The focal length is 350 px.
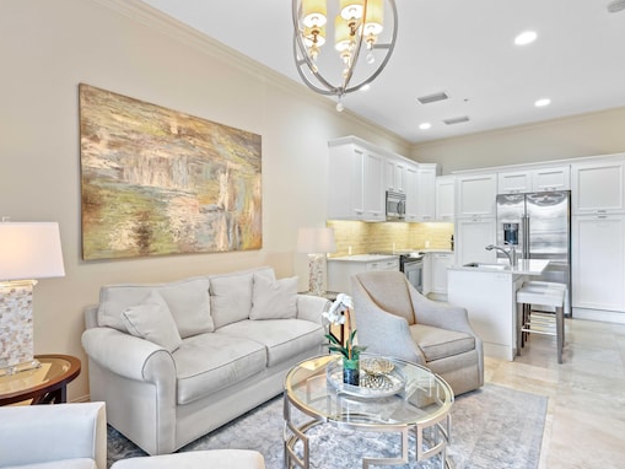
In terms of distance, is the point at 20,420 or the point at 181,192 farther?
the point at 181,192

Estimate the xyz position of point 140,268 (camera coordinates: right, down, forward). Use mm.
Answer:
(-1376, 269, 2713)

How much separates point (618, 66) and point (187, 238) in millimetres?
4935

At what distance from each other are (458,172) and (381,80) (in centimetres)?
283

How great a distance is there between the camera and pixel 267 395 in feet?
8.36

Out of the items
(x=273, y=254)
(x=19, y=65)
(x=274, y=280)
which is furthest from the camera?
(x=273, y=254)

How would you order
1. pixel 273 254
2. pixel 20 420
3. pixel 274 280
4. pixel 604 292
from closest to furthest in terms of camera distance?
pixel 20 420, pixel 274 280, pixel 273 254, pixel 604 292

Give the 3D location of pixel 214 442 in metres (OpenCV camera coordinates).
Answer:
(-0.60, 1.26, 2.12)

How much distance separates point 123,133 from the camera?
101 inches

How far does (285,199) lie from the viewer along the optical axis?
13.7 feet

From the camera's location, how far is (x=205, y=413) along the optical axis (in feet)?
6.88

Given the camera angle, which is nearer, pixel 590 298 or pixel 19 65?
pixel 19 65

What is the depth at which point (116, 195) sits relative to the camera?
252cm

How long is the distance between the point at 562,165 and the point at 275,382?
537 cm

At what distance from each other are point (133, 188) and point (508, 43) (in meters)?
3.66

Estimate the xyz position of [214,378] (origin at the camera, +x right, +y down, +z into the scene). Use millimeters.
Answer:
(-589, 856, 2060)

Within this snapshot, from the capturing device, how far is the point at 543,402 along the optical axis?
9.10 ft

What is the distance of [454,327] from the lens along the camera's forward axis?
2.99 metres

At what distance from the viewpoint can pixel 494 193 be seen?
19.8ft

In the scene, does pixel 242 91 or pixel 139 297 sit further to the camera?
pixel 242 91

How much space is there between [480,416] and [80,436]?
7.94 feet

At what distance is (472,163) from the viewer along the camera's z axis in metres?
6.83

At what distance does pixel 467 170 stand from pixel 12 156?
6.58 m
